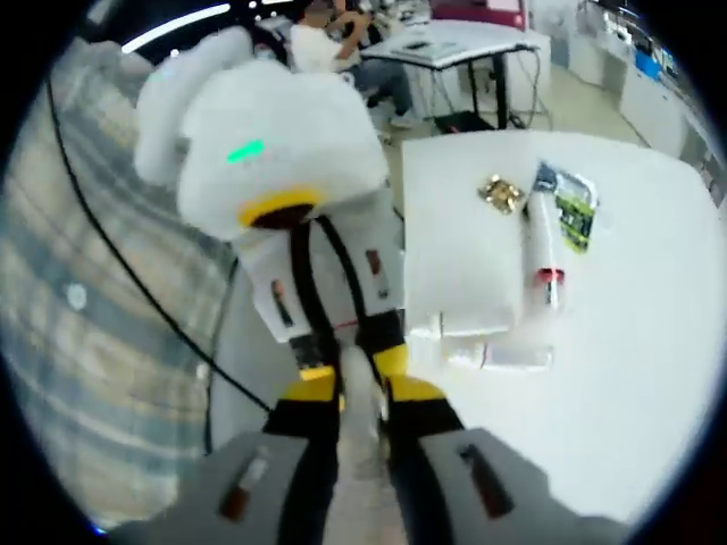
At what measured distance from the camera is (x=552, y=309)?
0.216m

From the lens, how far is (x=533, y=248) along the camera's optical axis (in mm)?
246

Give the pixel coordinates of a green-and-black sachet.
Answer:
[575, 208]

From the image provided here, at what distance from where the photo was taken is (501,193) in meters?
0.304

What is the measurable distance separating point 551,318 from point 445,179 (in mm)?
263

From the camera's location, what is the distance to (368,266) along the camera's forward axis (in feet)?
0.393

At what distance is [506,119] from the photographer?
0.542 m

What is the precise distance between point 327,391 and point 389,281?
0.063 m

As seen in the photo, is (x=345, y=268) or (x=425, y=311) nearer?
(x=345, y=268)

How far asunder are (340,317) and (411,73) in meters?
1.776

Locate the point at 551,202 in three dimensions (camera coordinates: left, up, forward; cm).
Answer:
(-24.7, 9.0, 23.2)

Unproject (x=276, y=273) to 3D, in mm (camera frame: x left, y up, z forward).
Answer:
(45, -1, 116)

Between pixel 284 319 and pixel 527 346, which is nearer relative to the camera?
pixel 284 319

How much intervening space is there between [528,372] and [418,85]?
1797 mm

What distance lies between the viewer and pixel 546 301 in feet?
0.669

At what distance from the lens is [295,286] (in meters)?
0.120

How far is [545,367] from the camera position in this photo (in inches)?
6.89

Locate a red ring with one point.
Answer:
(550, 276)
